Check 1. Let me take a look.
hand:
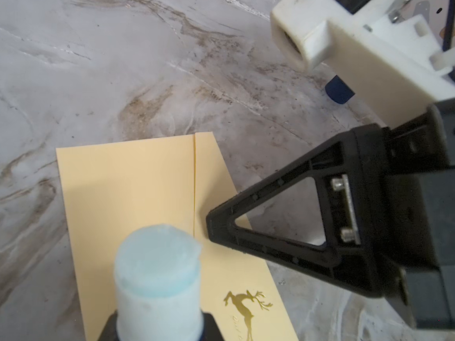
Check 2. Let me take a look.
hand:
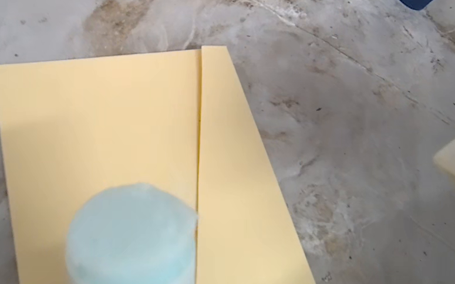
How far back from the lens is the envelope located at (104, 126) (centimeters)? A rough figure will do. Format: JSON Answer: {"answer_cm": 15}
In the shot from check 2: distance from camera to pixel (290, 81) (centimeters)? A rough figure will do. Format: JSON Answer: {"answer_cm": 21}
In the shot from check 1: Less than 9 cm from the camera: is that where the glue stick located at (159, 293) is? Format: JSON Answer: {"answer": true}
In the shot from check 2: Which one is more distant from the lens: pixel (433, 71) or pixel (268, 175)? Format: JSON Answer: {"answer": "pixel (433, 71)"}
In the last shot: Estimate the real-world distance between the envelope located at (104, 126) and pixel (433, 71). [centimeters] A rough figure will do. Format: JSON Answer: {"answer_cm": 21}
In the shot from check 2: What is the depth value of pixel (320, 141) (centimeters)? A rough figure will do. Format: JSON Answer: {"answer_cm": 21}
